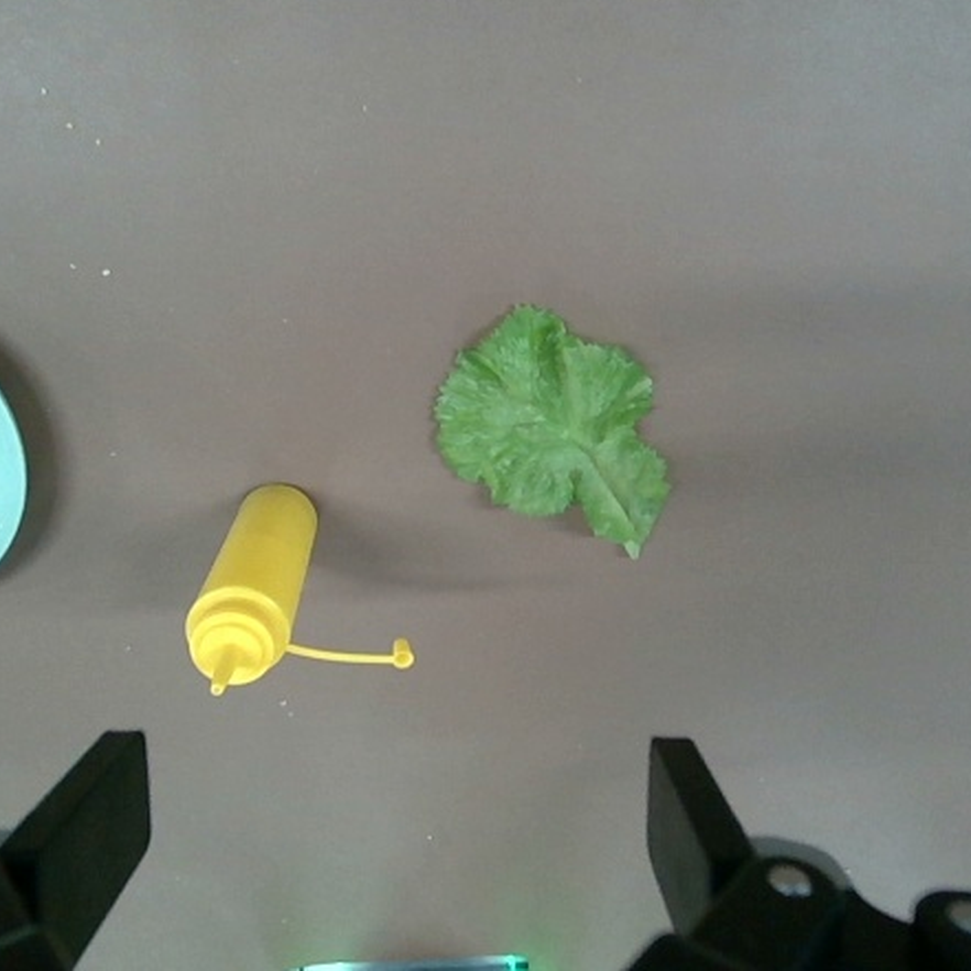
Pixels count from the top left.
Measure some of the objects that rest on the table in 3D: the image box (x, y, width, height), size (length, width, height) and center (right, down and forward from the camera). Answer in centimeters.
yellow squeeze bottle: [185, 484, 229, 212]; [10.0, 4.3, 15.3]; [-8.8, 4.8, 45.3] cm
green leaf: [434, 306, 235, 251]; [14.7, 10.7, 2.6]; [4.8, -3.2, 49.5] cm

